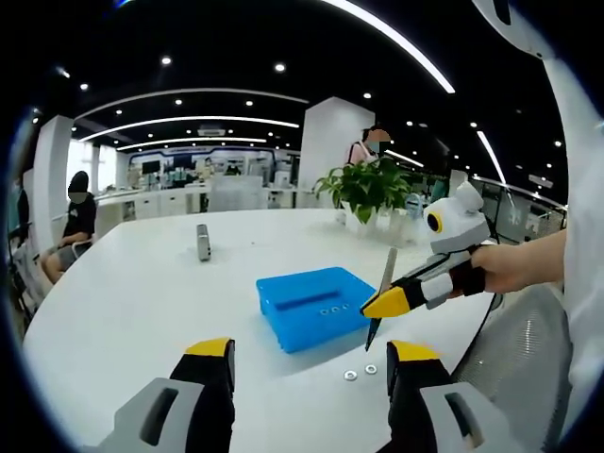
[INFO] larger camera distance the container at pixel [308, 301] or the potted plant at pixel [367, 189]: The potted plant.
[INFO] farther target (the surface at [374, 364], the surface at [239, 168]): The surface at [239, 168].
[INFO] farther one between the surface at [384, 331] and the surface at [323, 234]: The surface at [323, 234].
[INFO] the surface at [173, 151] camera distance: 3827 mm.
